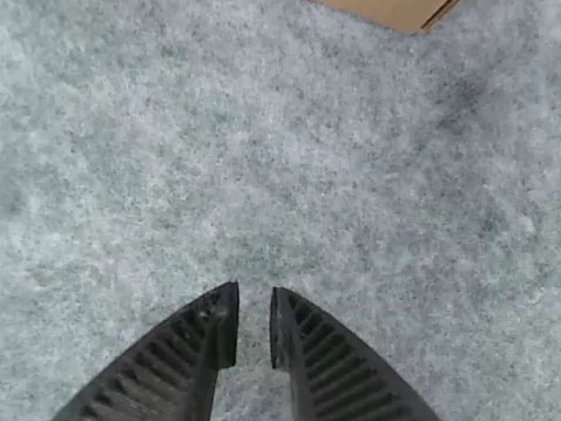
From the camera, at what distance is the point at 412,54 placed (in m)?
0.222

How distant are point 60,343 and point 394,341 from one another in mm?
125

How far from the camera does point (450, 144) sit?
0.222 meters

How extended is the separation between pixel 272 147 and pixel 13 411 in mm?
132

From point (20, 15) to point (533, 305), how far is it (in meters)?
0.231

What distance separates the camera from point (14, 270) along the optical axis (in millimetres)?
187

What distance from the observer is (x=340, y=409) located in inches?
3.71

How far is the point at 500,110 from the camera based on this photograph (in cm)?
22.8

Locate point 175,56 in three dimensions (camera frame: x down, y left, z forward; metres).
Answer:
(-0.059, 0.040, 0.203)

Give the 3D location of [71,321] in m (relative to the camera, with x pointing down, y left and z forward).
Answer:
(0.040, 0.074, 0.189)

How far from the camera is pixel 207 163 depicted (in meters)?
0.203

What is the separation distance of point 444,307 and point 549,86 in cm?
10.7

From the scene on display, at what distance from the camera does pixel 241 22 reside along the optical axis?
8.22 inches

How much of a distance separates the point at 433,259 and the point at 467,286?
0.060ft

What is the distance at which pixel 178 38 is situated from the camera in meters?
0.204

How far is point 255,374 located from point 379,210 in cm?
8.0

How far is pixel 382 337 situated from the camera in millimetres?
211

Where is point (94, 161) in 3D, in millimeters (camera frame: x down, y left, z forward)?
(-18, 68, 195)
